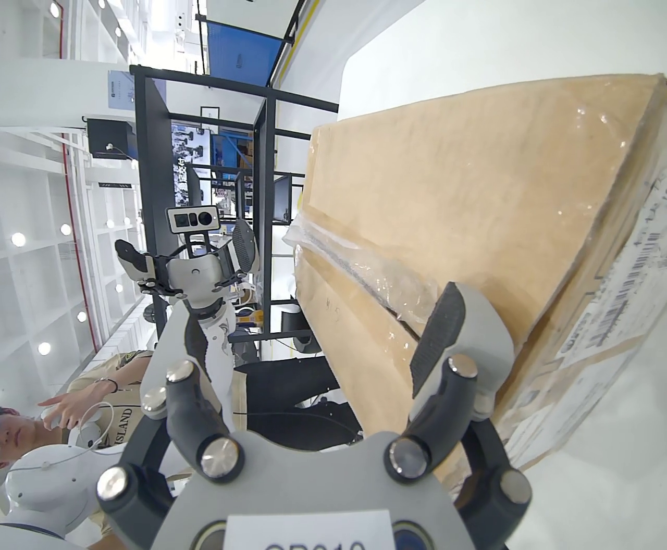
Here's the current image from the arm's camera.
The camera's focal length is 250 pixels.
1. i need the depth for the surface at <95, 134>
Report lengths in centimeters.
Somewhere near 278.0 centimeters.
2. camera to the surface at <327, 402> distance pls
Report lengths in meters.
The surface at <327, 402> sits about 0.873 meters away.
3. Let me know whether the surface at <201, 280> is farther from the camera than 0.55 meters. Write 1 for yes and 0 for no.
0
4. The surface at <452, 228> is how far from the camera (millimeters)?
About 127 millimeters from the camera.
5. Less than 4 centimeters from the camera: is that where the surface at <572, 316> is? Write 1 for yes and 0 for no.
0
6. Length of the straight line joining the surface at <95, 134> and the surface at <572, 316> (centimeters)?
About 423.1 centimeters, straight-line.
